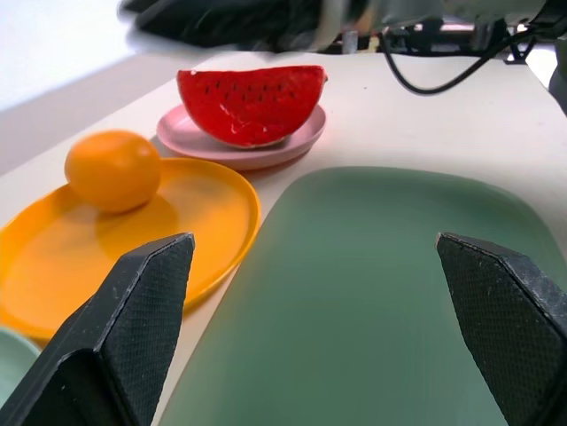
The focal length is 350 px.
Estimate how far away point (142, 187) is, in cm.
28.7
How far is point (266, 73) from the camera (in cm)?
36.2
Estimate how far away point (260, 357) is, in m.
0.19
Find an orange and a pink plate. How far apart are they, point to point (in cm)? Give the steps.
Orange: pixel (112, 169), depth ≈ 27.0 cm
Pink plate: pixel (213, 147), depth ≈ 38.5 cm
Difference in the image plane ≈ 6.7 cm
Depth difference = 38.5 − 27.0 = 11.5 cm
Straight-line distance = √(difference in the image plane² + depth difference²) = √(6.7² + 11.5²) = 13.3 cm
